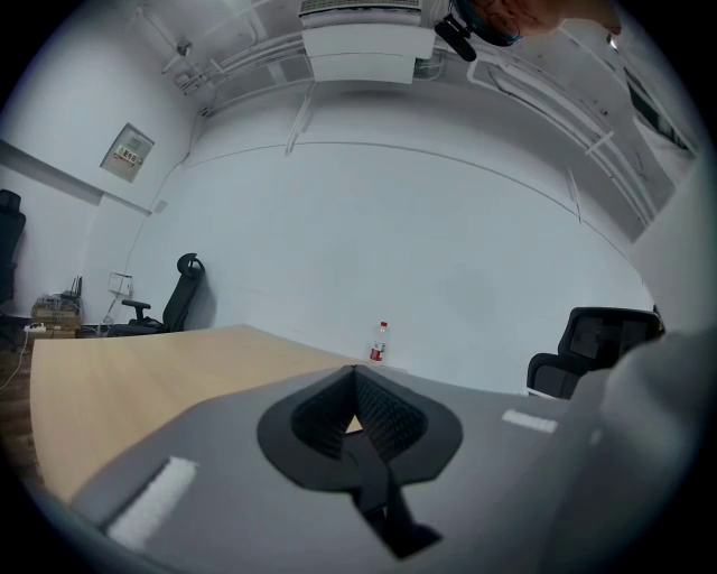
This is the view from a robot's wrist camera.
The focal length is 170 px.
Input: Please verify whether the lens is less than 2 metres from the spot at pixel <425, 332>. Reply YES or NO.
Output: YES
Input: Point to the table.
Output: <258, 357>
